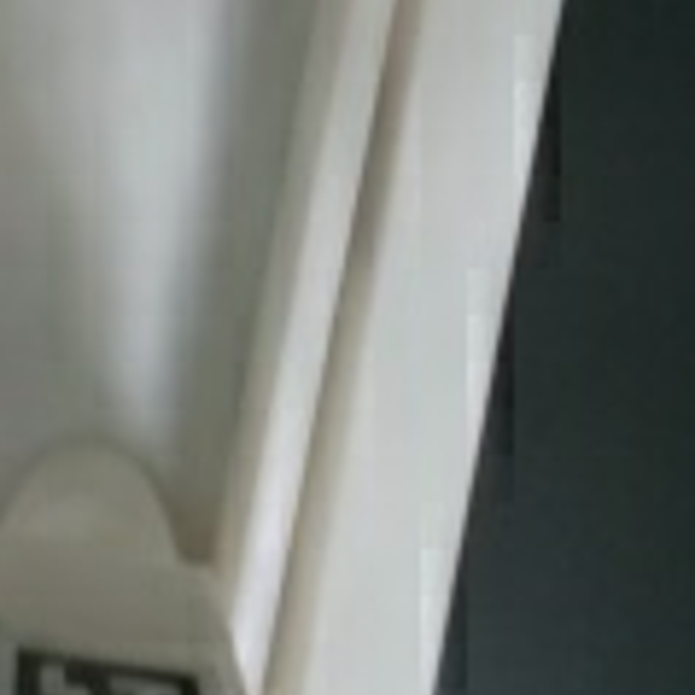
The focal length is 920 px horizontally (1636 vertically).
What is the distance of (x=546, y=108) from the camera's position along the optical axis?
178 millimetres

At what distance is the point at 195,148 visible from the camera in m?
0.158

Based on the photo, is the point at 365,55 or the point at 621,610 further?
the point at 621,610

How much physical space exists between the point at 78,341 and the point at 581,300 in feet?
0.312

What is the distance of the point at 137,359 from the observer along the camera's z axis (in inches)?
6.23

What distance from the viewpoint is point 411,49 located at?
0.140 m

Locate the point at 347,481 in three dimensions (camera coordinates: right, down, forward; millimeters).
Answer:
(0, 12, 143)

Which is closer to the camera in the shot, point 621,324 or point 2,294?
point 2,294

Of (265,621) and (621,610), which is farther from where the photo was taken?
(621,610)

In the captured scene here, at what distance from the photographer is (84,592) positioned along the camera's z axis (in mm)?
96

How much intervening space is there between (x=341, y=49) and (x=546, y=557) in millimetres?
77

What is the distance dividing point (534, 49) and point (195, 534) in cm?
7.3

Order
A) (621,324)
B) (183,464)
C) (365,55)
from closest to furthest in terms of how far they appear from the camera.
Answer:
(365,55)
(183,464)
(621,324)

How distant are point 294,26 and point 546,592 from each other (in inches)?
3.14

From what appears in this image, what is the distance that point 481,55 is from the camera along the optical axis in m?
0.143

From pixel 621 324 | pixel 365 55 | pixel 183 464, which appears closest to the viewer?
pixel 365 55

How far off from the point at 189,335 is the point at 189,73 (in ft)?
0.084

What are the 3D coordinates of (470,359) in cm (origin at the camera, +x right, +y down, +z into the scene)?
(1.9, 0.1, 14.6)

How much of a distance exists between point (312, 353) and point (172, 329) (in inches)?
1.24

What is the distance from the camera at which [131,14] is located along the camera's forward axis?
6.04 inches

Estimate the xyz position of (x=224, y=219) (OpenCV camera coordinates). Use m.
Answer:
(-0.021, -0.013, 0.161)

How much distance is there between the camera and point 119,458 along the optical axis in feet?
0.517

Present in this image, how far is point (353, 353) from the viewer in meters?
0.142
